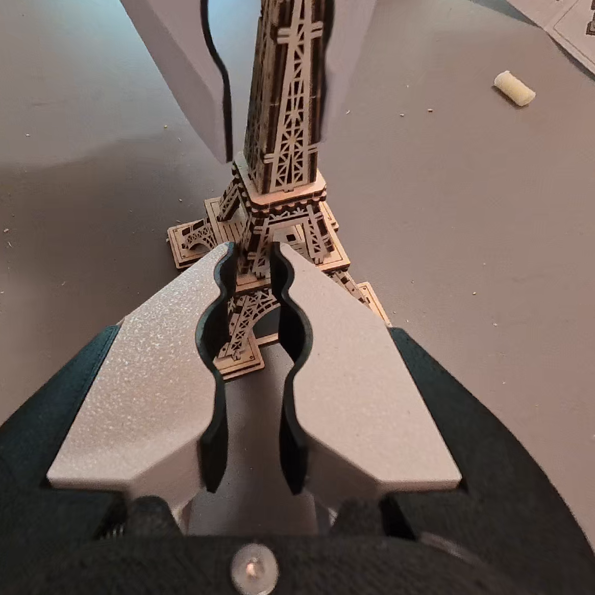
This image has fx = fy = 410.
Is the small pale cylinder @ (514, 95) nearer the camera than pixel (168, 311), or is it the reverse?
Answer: pixel (168, 311)
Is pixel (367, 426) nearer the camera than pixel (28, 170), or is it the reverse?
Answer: pixel (367, 426)
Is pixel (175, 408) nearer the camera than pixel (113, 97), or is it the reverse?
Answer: pixel (175, 408)
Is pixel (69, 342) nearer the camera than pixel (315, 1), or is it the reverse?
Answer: pixel (315, 1)
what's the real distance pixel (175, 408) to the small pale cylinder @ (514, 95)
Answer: 29.3 centimetres
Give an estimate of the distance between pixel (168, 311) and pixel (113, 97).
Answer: 22.5 centimetres
